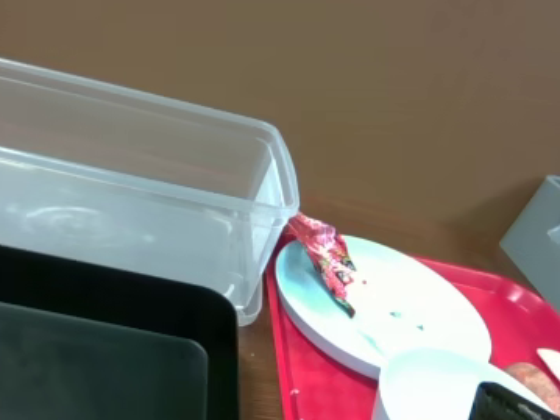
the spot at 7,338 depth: 294mm.
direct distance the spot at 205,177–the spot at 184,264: 168mm.
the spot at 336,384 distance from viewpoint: 352mm.
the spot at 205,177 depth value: 509mm.
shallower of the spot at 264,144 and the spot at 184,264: The spot at 184,264.
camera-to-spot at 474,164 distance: 647mm.
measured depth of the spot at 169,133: 486mm.
